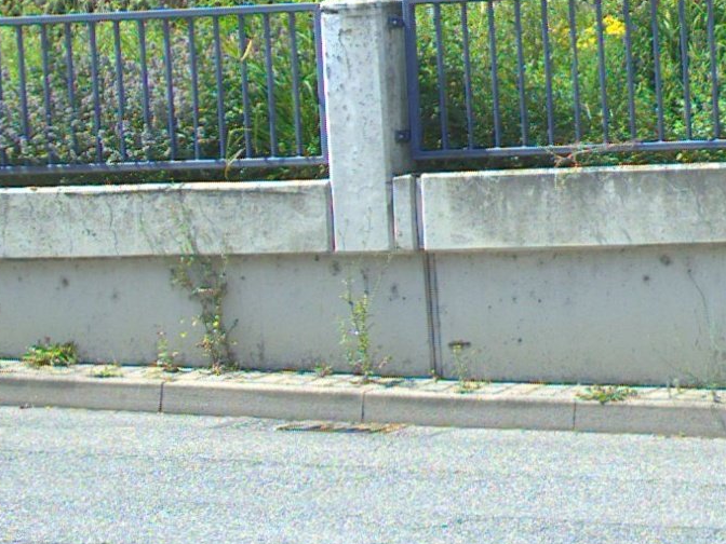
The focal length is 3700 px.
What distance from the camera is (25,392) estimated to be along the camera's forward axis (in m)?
17.3

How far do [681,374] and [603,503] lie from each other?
3.40 meters

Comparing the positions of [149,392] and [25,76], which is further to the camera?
[25,76]

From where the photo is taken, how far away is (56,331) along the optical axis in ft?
58.5

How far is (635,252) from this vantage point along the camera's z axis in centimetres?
1655

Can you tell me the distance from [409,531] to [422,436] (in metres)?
3.40

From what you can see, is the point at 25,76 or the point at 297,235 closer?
the point at 297,235

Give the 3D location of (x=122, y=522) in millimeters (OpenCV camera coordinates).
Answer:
(-801, 829, 12422)

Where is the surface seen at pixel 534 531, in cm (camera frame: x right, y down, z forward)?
(57, 86, 1239)

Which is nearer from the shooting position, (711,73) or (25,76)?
(711,73)

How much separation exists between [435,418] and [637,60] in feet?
6.14

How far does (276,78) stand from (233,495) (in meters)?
4.56

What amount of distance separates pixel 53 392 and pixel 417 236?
1.86 m

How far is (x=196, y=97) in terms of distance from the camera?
57.6 ft

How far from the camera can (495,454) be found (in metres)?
15.0

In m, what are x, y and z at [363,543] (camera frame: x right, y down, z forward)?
(0.00, 0.87, 11.97)

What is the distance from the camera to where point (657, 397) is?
1621 cm

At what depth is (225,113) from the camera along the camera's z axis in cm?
1757

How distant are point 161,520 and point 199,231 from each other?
4904mm

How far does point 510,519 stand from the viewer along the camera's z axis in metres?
12.7

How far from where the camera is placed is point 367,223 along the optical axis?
17.0m
